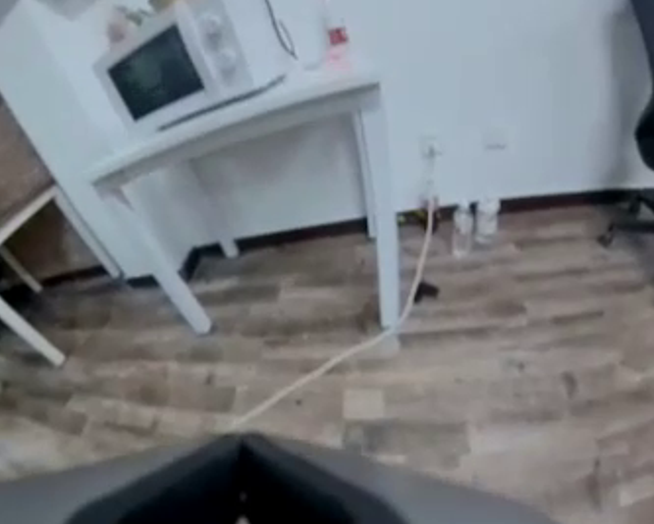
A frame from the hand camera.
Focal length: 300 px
**Is point (36, 207) nearer to the point the photo was taken from than point (486, 413)? Answer yes or no.**
No.

